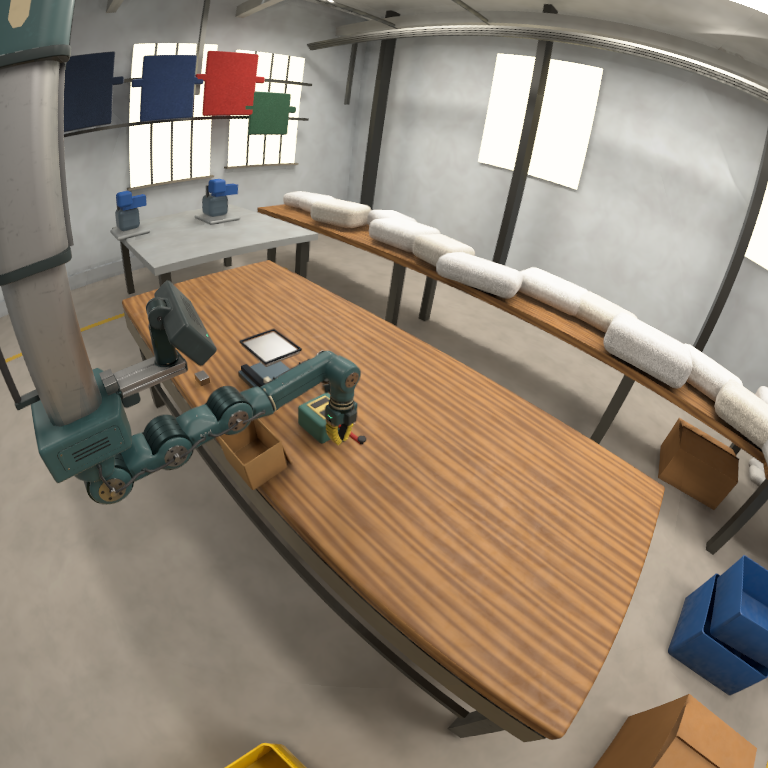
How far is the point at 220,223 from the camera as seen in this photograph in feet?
10.961

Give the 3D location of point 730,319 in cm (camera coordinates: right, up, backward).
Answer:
(385.2, 71.7, -303.9)

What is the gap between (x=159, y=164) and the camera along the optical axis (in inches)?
145.65

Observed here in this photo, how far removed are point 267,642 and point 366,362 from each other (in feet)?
4.194

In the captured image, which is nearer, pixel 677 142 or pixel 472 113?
pixel 677 142

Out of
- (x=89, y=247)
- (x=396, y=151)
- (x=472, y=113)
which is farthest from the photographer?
(x=396, y=151)

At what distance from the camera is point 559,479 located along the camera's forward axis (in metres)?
1.221

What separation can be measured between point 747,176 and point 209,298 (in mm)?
5051

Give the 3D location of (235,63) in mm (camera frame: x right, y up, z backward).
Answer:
(-1765, 3810, -3244)

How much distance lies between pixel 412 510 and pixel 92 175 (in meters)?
4.978

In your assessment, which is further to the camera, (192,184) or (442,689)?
(192,184)

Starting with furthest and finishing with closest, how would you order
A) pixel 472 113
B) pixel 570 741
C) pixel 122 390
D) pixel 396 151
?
1. pixel 396 151
2. pixel 472 113
3. pixel 570 741
4. pixel 122 390

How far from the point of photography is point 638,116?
2.890 metres

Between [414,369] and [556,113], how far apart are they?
4.121 m

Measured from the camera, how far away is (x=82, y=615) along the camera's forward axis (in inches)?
45.04

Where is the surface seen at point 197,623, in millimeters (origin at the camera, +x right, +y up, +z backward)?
(-796, -1023, -1298)

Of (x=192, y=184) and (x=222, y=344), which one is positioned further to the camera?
(x=192, y=184)

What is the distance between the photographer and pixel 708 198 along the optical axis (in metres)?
2.752

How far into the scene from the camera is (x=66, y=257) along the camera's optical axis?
37.9cm

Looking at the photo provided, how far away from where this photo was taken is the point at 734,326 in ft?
9.926

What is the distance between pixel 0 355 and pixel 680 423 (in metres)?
3.581

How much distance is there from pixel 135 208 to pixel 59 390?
11.377 ft

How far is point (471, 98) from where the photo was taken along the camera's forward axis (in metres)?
4.126
